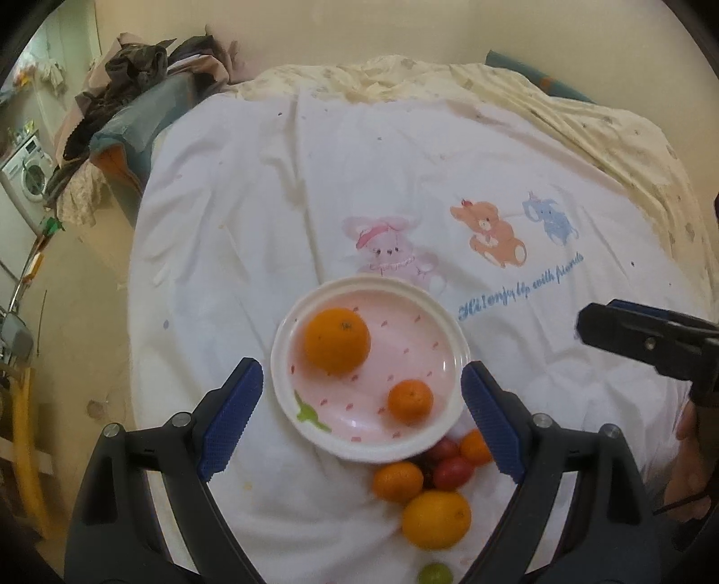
If I'm looking through this camera, how far away is the spot at pixel (189, 164), in meters? 0.37
If I'm looking through this camera, how far away is the spot at pixel (313, 89), in meters? 0.65
If I'm looking through this camera, how far away is the spot at pixel (514, 225), in meters? 0.40
If I'm looking through this camera, how far away is the spot at pixel (262, 503), in meters? 0.18
If I'm looking through this camera, how far away is the spot at pixel (455, 291), in meters? 0.33
If I'm looking through this camera, how far away is the spot at pixel (229, 173), in meters? 0.42
how far away is the spot at pixel (228, 87) from the camera in this shot
In meters, please. 0.61
